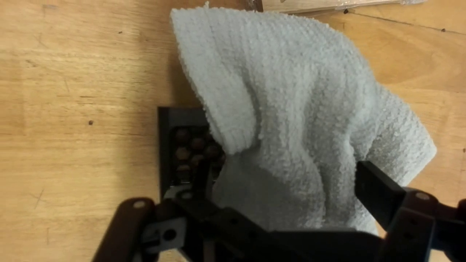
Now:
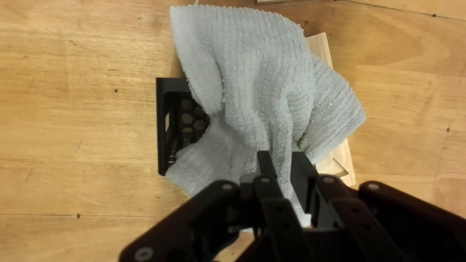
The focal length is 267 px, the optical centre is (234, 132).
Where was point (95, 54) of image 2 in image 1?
[62, 78]
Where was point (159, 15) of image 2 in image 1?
[145, 28]
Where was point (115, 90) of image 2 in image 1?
[90, 122]
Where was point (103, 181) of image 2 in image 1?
[74, 241]
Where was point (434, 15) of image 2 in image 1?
[443, 30]
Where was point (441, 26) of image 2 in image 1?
[450, 41]
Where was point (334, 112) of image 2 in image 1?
[400, 146]
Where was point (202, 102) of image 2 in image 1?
[227, 139]
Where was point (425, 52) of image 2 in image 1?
[437, 69]
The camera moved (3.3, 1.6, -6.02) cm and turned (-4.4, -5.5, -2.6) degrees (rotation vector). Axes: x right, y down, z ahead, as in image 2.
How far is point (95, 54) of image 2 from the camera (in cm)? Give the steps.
Same point in image 1: (62, 78)
Lens distortion: small
Without the rotation = (62, 78) rotated by (4.4, 5.5, 2.6) degrees = (96, 53)
Parallax in x = 96 - 95 = 1 px, too small to triangulate
Depth by eye ~ 30.8 cm
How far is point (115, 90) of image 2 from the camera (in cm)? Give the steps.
Same point in image 1: (90, 122)
Lens distortion: small
Without the rotation = (90, 122) rotated by (4.4, 5.5, 2.6) degrees = (122, 97)
Parallax in x = 122 - 115 = 7 px, too small to triangulate
Depth by eye ~ 32.0 cm
